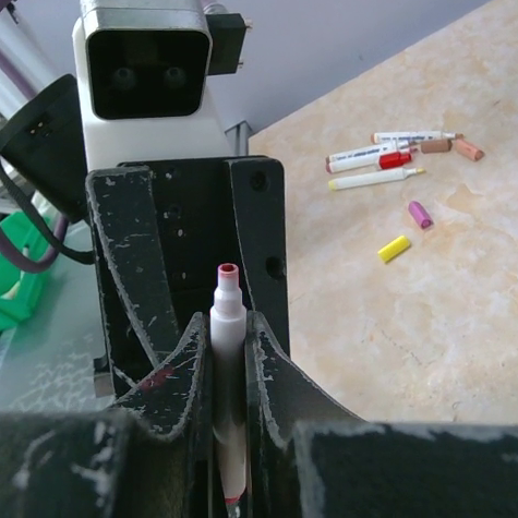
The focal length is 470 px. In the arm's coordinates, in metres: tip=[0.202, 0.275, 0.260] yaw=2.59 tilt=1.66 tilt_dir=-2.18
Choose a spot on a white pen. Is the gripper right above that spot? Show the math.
White pen: at (392, 175)
Spot straight below the gripper: below the image
Error right in the image ~ 0.055 m
Error up in the image ~ 0.339 m
Image right, in the arm's axes = (cos(yaw), sin(yaw)) = (cos(2.59), sin(2.59)) = (-0.852, 0.524)
Image up, in the arm's axes = (-sin(yaw), cos(yaw)) = (-0.524, -0.852)
Move = error right * image right + error up * image up = 0.055 * (-0.852, 0.524) + 0.339 * (-0.524, -0.852) = (-0.224, -0.260) m
Target = tip + move = (0.202, 0.275) + (-0.224, -0.260) = (-0.022, 0.015) m
Distance to move = sqrt((-0.224)**2 + (-0.260)**2) = 0.343 m
Lined up (within 0.02 m)? 0.343 >= 0.02, so no
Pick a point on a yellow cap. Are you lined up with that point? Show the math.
Yellow cap: at (398, 245)
Spot straight below the gripper: below the image
Error right in the image ~ 0.036 m
Error up in the image ~ 0.239 m
Image right, in the arm's axes = (cos(yaw), sin(yaw)) = (cos(2.59), sin(2.59)) = (-0.852, 0.524)
Image up, in the arm's axes = (-sin(yaw), cos(yaw)) = (-0.524, -0.852)
Move = error right * image right + error up * image up = 0.036 * (-0.852, 0.524) + 0.239 * (-0.524, -0.852) = (-0.156, -0.185) m
Target = tip + move = (0.202, 0.275) + (-0.156, -0.185) = (0.046, 0.090) m
Distance to move = sqrt((-0.156)**2 + (-0.185)**2) = 0.242 m
Lined up (within 0.02 m)? 0.242 >= 0.02, so no
